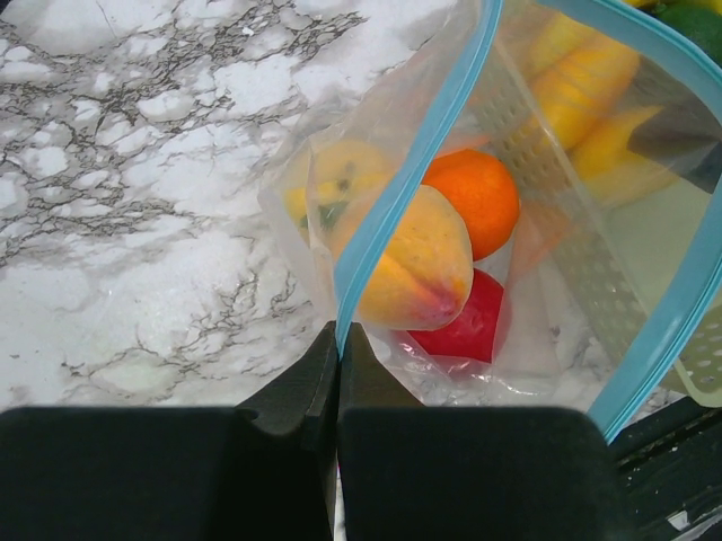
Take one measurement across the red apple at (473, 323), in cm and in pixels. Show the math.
Actual span ≈ 5.7 cm
Edges: (440, 355), (502, 296)
Span in the image = √((502 - 440)² + (355 - 296)²) = 86 px
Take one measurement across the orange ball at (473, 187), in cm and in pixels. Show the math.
Actual span ≈ 6.4 cm
Edges: (451, 154), (507, 239)
Span in the image = √((507 - 451)² + (239 - 154)²) = 102 px
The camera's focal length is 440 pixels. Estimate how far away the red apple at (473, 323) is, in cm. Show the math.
Distance from the camera = focal length · actual span / span in the image = 440 · 5.7 / 86 = 29.2 cm
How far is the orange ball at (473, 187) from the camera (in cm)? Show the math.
Distance from the camera = focal length · actual span / span in the image = 440 · 6.4 / 102 = 27.6 cm
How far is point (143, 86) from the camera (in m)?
0.323
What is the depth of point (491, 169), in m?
0.267
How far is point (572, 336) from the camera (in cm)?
34.5
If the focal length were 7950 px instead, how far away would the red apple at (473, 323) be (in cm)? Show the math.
Distance from the camera = focal length · actual span / span in the image = 7950 · 5.7 / 86 = 526.9 cm
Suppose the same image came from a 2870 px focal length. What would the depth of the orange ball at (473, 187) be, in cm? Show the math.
Distance from the camera = focal length · actual span / span in the image = 2870 · 6.4 / 102 = 180.1 cm
